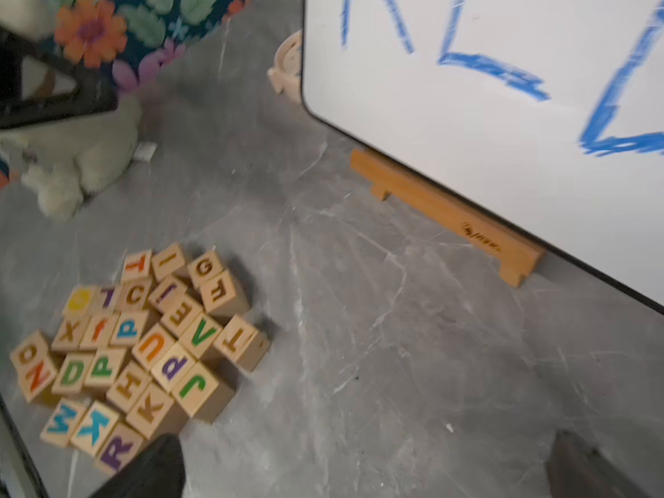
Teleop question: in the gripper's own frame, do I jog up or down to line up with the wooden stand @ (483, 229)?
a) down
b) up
a
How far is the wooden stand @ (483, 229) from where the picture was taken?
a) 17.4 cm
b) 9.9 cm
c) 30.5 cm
c
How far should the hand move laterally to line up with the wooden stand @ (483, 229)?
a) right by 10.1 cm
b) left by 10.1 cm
a
